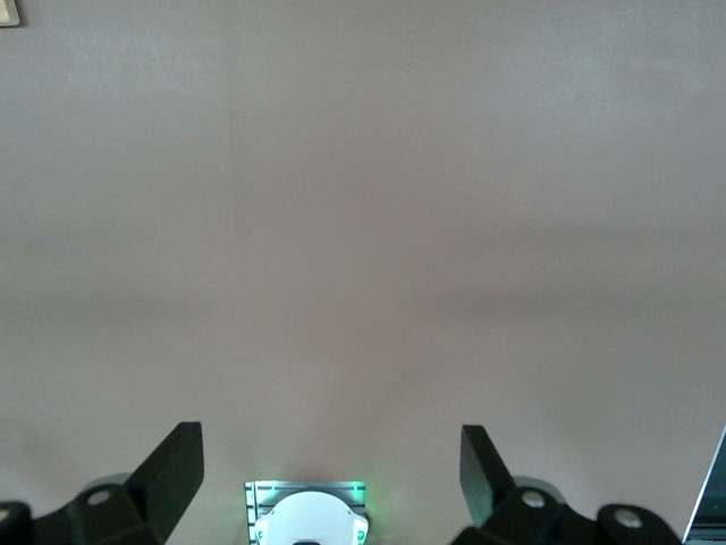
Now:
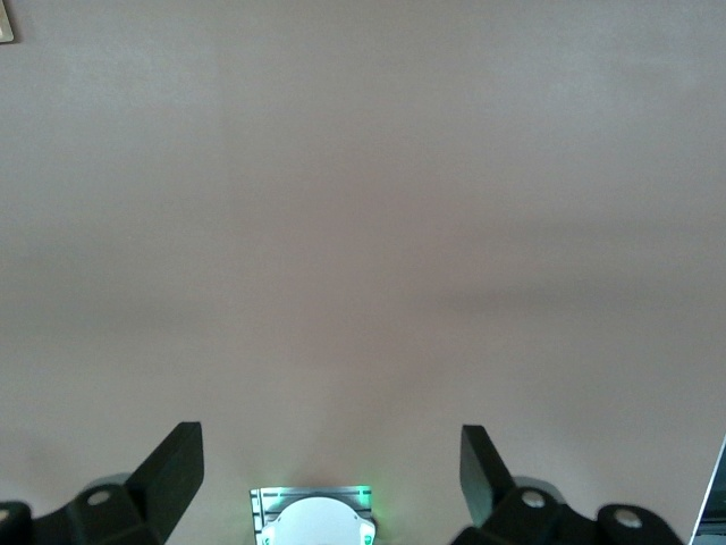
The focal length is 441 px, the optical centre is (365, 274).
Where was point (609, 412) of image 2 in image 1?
[605, 415]
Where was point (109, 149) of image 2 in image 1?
[113, 137]
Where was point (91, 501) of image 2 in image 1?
on the gripper
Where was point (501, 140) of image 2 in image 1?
[507, 139]
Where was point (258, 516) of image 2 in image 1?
[251, 508]
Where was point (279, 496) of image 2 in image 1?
[273, 489]
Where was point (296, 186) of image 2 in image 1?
[300, 180]
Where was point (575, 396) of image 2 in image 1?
[572, 398]
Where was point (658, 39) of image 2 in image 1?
[667, 43]
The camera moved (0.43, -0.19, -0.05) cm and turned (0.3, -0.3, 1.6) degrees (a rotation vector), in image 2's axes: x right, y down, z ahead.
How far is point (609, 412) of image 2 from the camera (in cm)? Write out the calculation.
Match in image 1: (605, 415)
Lens distortion: small
With the camera's turn undone = (605, 415) rotated by (-0.3, 0.3, -1.6) degrees = (612, 411)
Disparity in x = 612 - 609 = 3 px, too small to triangulate
Estimated depth ≈ 67.8 cm
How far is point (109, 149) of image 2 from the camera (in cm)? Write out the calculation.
Match in image 1: (113, 137)
Lens distortion: small
With the camera's turn undone = (113, 137) rotated by (-0.3, 0.3, -1.6) degrees = (113, 147)
Disparity in x = 113 - 109 = 4 px, too small to triangulate
Estimated depth ≈ 53.1 cm
